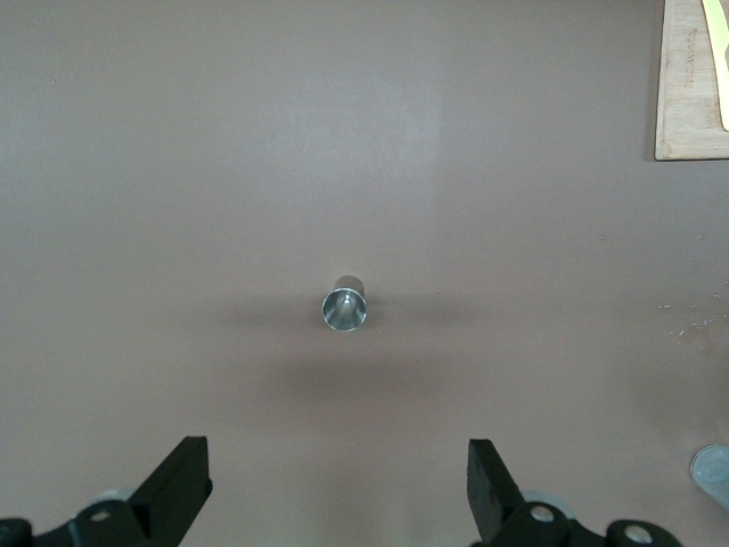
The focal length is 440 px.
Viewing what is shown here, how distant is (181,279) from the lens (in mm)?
583

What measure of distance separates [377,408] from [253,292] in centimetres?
23.6

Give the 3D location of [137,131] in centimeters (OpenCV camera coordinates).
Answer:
(-29.0, -18.3, 54.9)

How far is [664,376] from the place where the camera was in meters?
0.624

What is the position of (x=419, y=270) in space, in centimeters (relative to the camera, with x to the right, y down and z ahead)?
(6.8, -1.0, 58.9)

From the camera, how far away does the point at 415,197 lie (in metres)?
0.572

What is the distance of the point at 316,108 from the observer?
0.549 metres

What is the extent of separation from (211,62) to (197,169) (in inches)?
5.14

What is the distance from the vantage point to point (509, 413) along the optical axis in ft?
2.061

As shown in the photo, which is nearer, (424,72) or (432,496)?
(424,72)

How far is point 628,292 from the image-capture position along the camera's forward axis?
601 millimetres

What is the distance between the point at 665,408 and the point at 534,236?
325mm

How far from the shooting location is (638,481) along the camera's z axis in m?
0.653

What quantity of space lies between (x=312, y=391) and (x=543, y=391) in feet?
1.072

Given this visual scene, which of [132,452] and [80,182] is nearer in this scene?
[80,182]

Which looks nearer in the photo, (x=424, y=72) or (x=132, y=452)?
(x=424, y=72)

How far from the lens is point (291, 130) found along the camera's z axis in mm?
553

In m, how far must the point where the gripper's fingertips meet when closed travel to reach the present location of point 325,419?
0.482

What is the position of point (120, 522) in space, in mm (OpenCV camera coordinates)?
(-57, 57, 101)

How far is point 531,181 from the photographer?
1.876 feet

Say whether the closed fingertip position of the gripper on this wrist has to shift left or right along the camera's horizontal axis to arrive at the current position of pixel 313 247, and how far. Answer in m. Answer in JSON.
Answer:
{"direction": "left", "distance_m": 0.062}

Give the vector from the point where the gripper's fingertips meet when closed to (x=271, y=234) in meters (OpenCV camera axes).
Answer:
(-0.116, -0.119, 0.411)

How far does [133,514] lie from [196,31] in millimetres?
574

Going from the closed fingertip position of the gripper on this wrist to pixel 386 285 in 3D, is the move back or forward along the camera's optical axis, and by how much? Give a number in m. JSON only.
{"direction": "forward", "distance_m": 0.427}

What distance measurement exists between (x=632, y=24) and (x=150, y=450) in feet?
2.796
